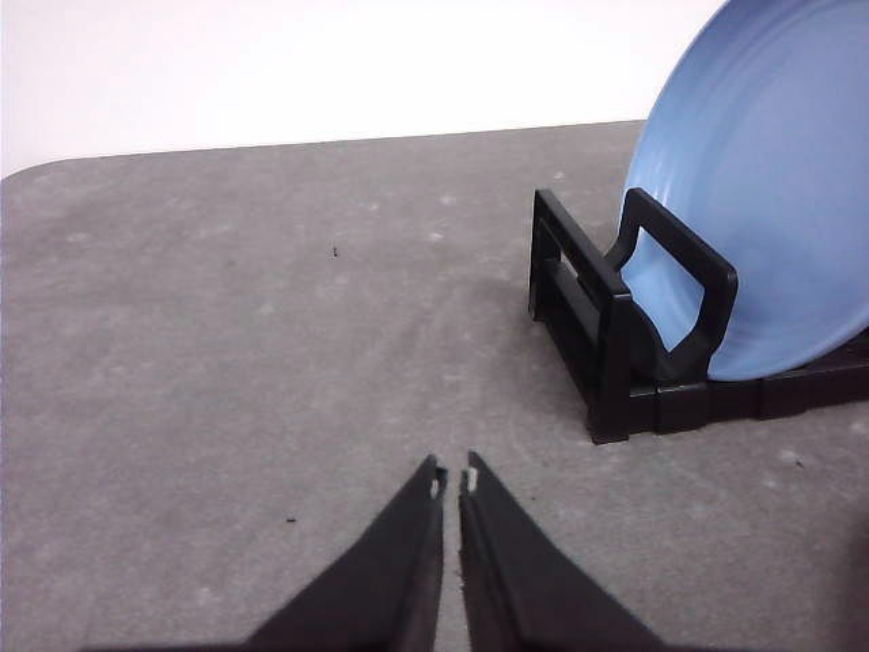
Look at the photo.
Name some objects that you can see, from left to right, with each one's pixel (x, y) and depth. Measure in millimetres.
1. black dish rack: [627, 383]; 272 mm
2. light blue plate: [756, 139]; 323 mm

